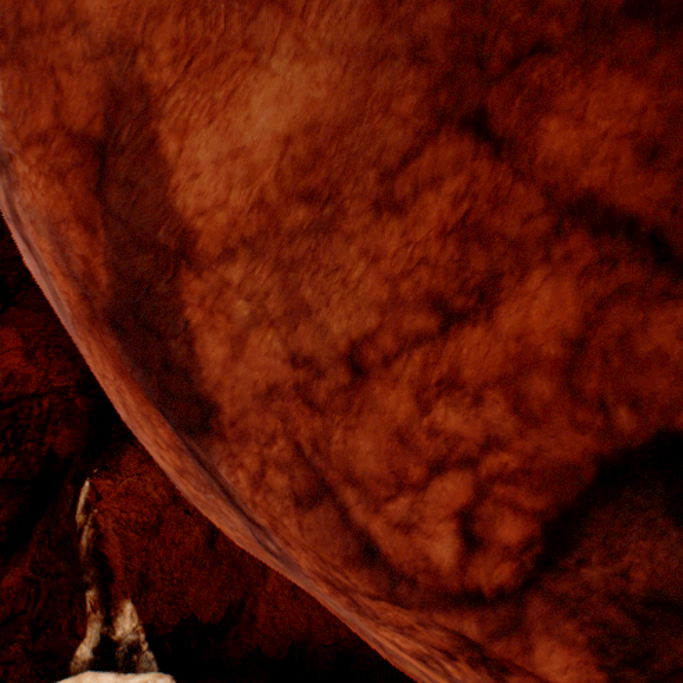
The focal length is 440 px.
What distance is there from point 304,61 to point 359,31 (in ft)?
1.15

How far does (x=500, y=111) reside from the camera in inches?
78.4

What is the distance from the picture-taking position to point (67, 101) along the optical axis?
2.73m

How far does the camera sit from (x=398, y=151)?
228 cm

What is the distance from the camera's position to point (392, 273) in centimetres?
227

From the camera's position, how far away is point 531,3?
1.84m

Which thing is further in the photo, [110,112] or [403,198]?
[110,112]

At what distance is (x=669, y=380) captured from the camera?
1.74 metres

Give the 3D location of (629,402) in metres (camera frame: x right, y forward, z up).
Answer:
(1.13, 1.81, -0.23)

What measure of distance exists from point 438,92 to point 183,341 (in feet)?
6.78

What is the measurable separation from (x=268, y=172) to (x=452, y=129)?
1.06 meters

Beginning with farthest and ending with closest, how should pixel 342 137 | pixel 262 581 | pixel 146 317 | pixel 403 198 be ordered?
pixel 262 581 > pixel 146 317 > pixel 342 137 > pixel 403 198

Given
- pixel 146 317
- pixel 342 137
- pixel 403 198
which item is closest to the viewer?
pixel 403 198

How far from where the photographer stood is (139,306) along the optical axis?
110 inches

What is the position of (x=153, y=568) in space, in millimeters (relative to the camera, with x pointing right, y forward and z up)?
(-3930, 9579, -4670)

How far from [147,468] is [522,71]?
1073cm

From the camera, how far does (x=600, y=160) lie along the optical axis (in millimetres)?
1798

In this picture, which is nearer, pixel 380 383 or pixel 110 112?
pixel 380 383

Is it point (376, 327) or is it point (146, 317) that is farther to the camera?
point (146, 317)

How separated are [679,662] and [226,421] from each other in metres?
2.38

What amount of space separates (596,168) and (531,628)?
6.78 ft

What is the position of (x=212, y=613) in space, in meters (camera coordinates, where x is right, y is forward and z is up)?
(-2.54, 9.16, -5.27)

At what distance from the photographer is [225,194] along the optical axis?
2.56 m
